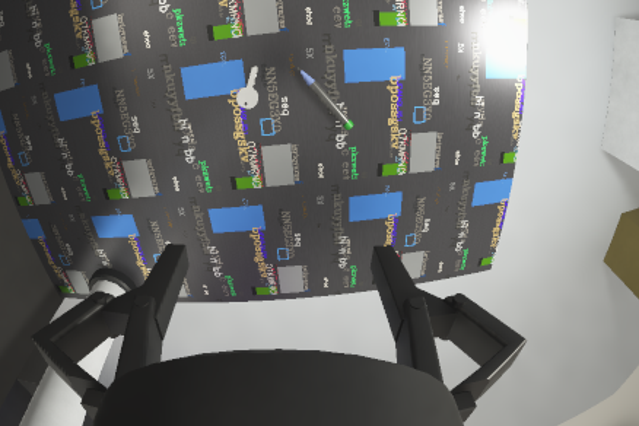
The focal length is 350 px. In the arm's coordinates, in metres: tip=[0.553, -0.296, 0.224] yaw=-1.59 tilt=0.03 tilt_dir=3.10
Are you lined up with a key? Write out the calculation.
Key: at (248, 92)
Where the gripper would land: (280, 96)
Gap right in the image ≈ -0.037 m
Gap up in the image ≈ 0.005 m
Image right, in the arm's axes = (cos(yaw), sin(yaw)) = (cos(-1.59), sin(-1.59)) = (-0.019, -1.000)
Image up, in the arm's axes = (-sin(yaw), cos(yaw)) = (1.000, -0.019)
Move = gap right * image right + gap up * image up = -0.037 * (-0.019, -1.000) + 0.005 * (1.000, -0.019) = (0.006, 0.037) m
Target = tip + move = (0.553, -0.296) + (0.006, 0.037) = (0.559, -0.259) m
Length of the move = sqrt(0.006^2 + 0.037^2) = 0.037 m
Lined up (within 0.02 m)? 0.037 >= 0.02, so no
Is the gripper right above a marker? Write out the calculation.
Marker: at (327, 101)
Where the gripper would land: (280, 96)
Gap right in the image ≈ 0.053 m
Gap up in the image ≈ -0.003 m
Image right, in the arm's axes = (cos(yaw), sin(yaw)) = (cos(-1.59), sin(-1.59)) = (-0.019, -1.000)
Image up, in the arm's axes = (-sin(yaw), cos(yaw)) = (1.000, -0.019)
Move = gap right * image right + gap up * image up = 0.053 * (-0.019, -1.000) + (-0.003) * (1.000, -0.019) = (-0.004, -0.053) m
Target = tip + move = (0.553, -0.296) + (-0.004, -0.053) = (0.549, -0.349) m
Length of the move = sqrt((-0.004)^2 + (-0.053)^2) = 0.053 m
Lined up (within 0.02 m)? 0.053 >= 0.02, so no
